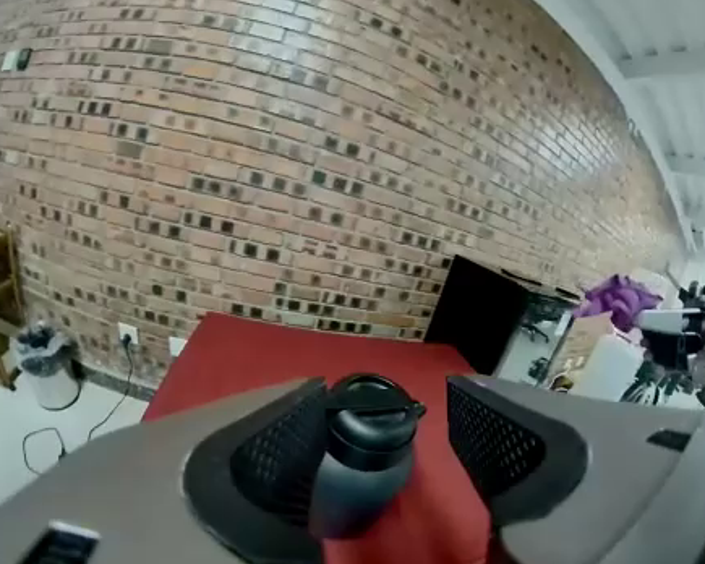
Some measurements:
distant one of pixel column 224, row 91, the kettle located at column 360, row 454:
pixel column 224, row 91
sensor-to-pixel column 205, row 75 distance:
0.58m
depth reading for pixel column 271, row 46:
0.58m
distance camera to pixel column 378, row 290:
1.00m
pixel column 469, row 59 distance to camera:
0.68m
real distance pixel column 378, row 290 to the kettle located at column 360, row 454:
0.82m
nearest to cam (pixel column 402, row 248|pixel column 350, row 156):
pixel column 350, row 156
